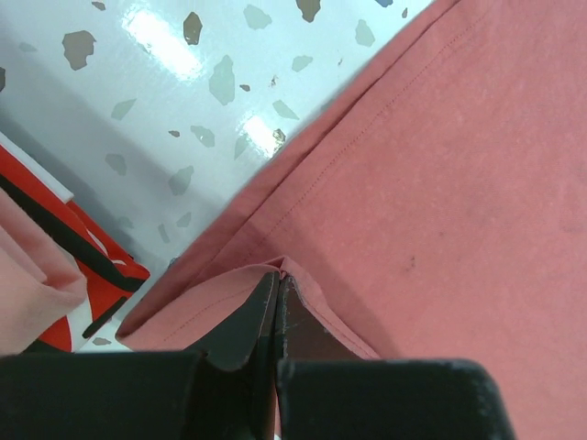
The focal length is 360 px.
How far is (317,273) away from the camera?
0.706 feet

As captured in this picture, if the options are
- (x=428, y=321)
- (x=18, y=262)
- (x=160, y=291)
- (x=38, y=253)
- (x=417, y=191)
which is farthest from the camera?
(x=428, y=321)

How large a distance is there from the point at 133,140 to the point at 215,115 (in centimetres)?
4.1

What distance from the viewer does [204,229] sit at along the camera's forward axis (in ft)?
0.63

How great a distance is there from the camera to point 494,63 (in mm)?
211

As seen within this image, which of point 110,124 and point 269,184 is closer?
point 110,124

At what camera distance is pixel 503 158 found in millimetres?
231

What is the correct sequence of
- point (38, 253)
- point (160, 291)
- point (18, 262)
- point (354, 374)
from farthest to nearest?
point (160, 291) > point (38, 253) > point (18, 262) > point (354, 374)

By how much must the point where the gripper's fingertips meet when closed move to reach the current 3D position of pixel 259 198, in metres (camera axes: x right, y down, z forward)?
(-0.014, -0.038, 0.047)

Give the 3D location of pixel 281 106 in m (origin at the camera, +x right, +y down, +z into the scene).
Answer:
(-0.010, -0.060, 0.186)

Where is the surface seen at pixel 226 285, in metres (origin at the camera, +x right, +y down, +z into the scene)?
(-0.039, 0.034, 0.191)

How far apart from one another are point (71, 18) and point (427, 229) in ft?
0.71

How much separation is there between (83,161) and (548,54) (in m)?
0.27

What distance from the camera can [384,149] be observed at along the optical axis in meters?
0.21

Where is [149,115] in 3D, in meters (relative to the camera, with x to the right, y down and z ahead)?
(-0.072, -0.051, 0.171)

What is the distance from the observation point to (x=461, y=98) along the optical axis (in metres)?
0.21

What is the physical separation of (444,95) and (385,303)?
0.13 meters

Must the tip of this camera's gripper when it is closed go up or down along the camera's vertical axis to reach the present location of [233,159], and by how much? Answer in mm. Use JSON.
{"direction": "up", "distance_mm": 58}

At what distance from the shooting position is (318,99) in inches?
7.47

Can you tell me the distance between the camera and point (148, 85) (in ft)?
0.55

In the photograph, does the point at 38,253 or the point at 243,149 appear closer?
the point at 38,253

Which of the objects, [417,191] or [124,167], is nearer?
[124,167]

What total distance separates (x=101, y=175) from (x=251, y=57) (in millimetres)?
93

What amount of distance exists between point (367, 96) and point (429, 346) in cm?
18.2

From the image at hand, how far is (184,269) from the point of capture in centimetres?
19.2

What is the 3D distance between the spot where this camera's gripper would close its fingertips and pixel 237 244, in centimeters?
5.7

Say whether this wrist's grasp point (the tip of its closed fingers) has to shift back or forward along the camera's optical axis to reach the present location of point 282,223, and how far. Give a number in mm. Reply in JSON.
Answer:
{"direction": "forward", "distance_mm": 53}
